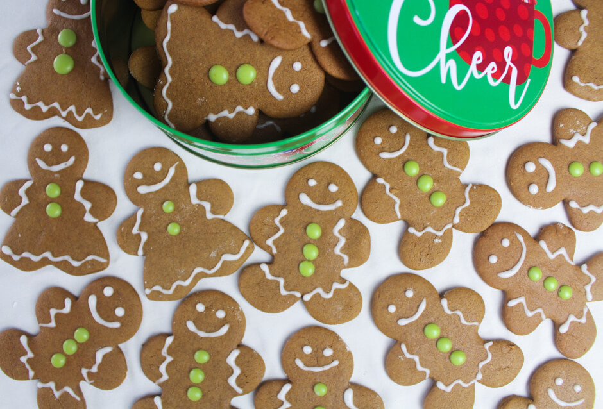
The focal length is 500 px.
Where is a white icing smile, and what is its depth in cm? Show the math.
Pixel: (55, 166)
Endpoints: (38, 165), (74, 161)
Apparent size = √((74 − 38)² + (165 − 161)²) = 36 px
Actual size ≈ 2.1 cm
Depth = focal length × actual size ÷ apparent size = 500 × 2.1 ÷ 36 = 29.2 cm
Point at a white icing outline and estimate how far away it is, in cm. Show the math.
Pixel: (201, 269)
Endpoints: (147, 293), (248, 245)
Apparent size = √((248 − 147)² + (293 − 245)²) = 112 px
Actual size ≈ 6.5 cm
Depth = focal length × actual size ÷ apparent size = 500 × 6.5 ÷ 112 = 29.0 cm
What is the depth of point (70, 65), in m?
0.290
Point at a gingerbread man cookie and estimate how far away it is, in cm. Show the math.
Pixel: (309, 247)
Endpoints: (288, 307), (328, 162)
Apparent size = √((328 − 288)² + (307 − 162)²) = 150 px
Actual size ≈ 8.7 cm
Depth = focal length × actual size ÷ apparent size = 500 × 8.7 ÷ 150 = 29.0 cm
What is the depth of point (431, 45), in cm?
23.4
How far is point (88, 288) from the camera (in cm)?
29.5
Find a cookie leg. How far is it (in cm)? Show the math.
Pixel: (265, 289)
Endpoints: (240, 273), (291, 305)
Apparent size = √((291 − 240)² + (305 − 273)²) = 60 px
Actual size ≈ 3.5 cm
Depth = focal length × actual size ÷ apparent size = 500 × 3.5 ÷ 60 = 29.2 cm
